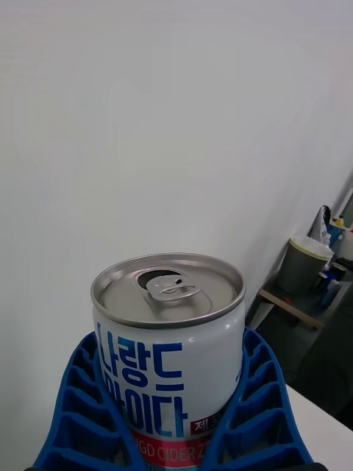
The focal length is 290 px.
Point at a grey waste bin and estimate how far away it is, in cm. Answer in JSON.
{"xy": [301, 262], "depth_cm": 135.6}
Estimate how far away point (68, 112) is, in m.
0.220
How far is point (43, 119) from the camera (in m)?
0.207
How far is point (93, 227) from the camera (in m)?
0.296
